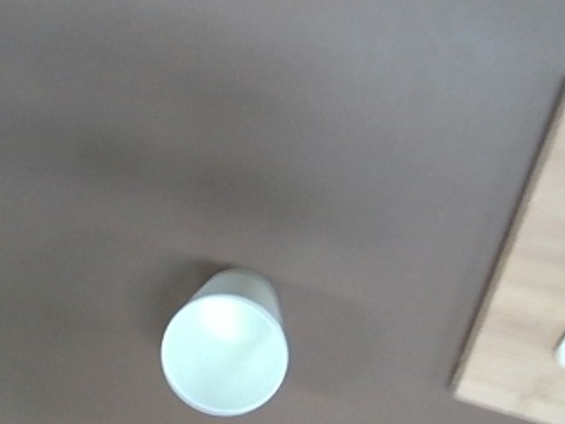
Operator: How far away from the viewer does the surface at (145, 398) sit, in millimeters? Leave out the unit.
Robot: 504
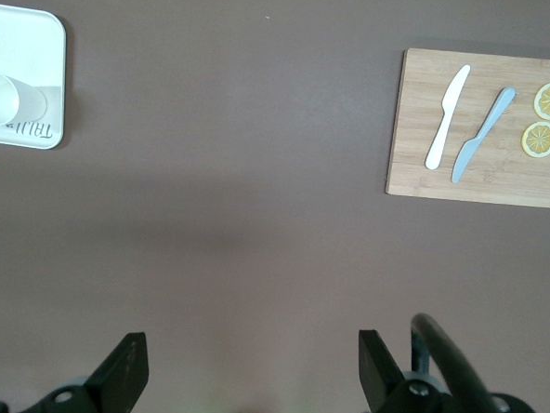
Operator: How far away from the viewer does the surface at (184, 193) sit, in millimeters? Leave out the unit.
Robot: 630
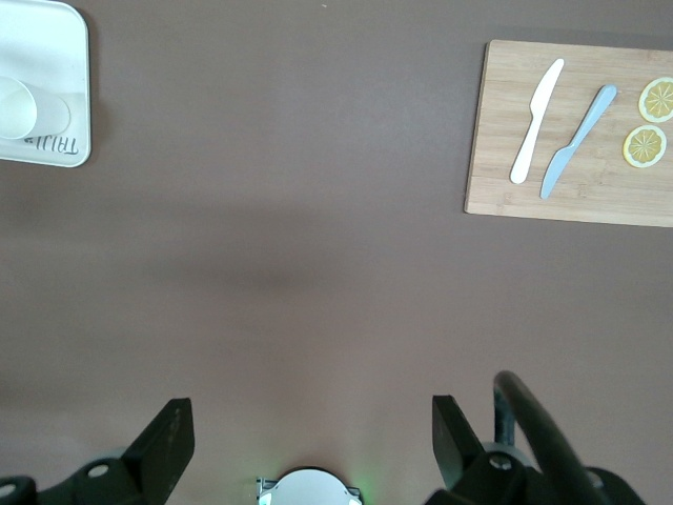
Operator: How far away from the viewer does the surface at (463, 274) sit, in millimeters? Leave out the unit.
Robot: 638
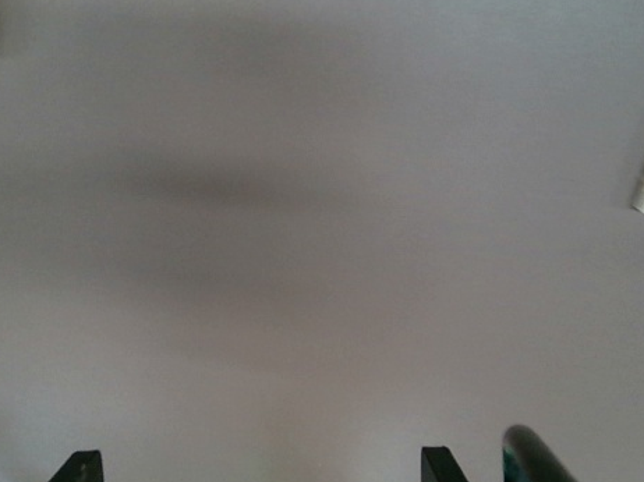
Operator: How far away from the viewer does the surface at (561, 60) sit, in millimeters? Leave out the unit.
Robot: 407
